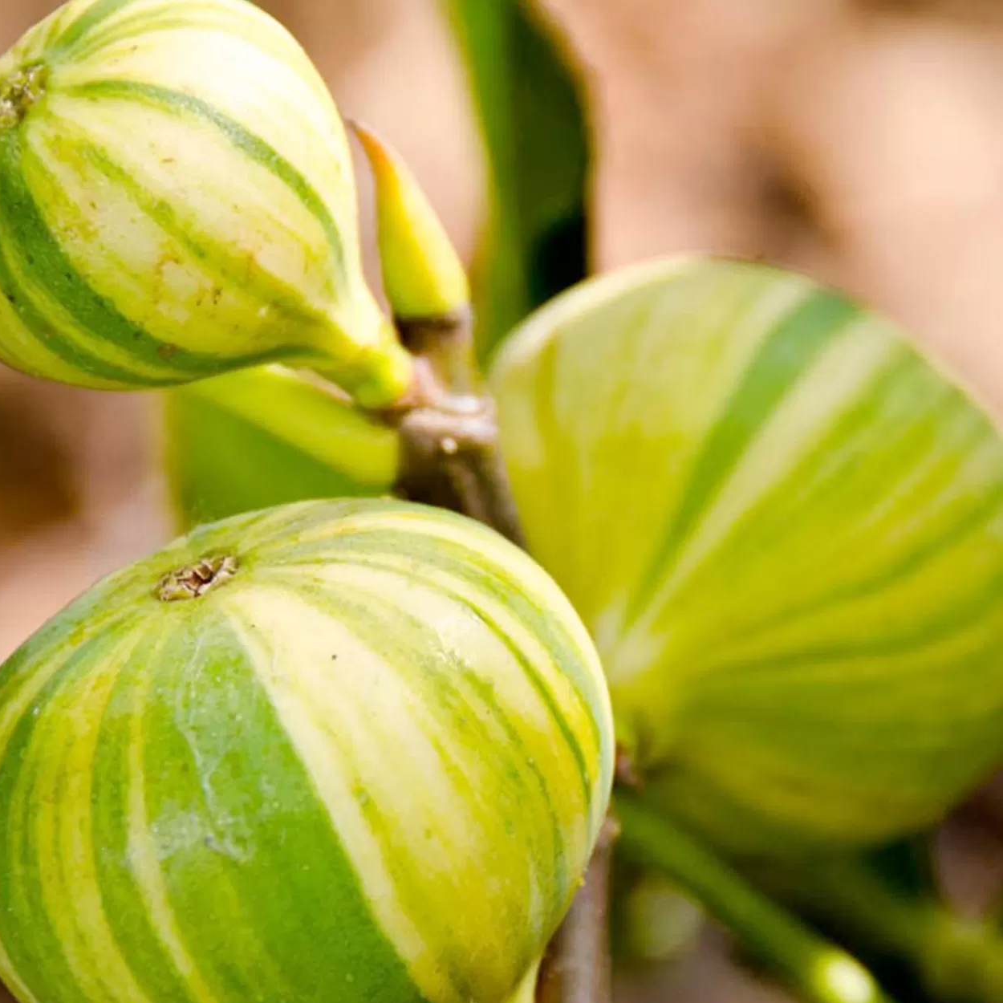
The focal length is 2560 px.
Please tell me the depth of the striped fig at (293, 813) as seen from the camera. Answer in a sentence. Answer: It's 5.6 inches away.
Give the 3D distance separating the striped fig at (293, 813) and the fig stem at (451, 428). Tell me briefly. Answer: About 1.4 inches, straight-line.
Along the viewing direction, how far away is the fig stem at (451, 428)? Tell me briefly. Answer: Around 6.6 inches.
